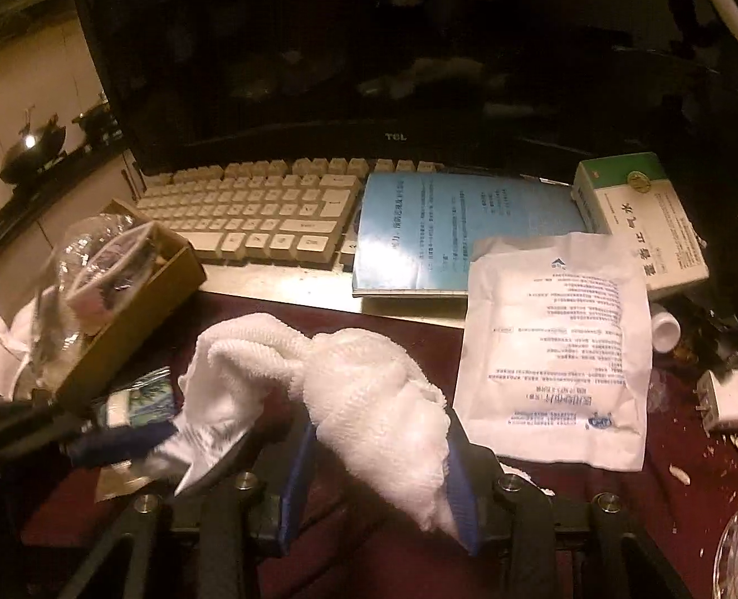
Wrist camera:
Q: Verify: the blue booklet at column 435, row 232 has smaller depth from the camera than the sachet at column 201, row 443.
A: no
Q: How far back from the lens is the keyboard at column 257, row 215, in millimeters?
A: roughly 290 millimeters
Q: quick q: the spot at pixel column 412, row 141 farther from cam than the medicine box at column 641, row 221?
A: yes
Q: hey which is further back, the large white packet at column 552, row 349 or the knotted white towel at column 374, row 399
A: the large white packet
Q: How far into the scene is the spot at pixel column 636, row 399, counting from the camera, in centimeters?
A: roughly 14.0 centimeters
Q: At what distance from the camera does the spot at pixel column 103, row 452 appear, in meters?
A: roughly 0.107 meters
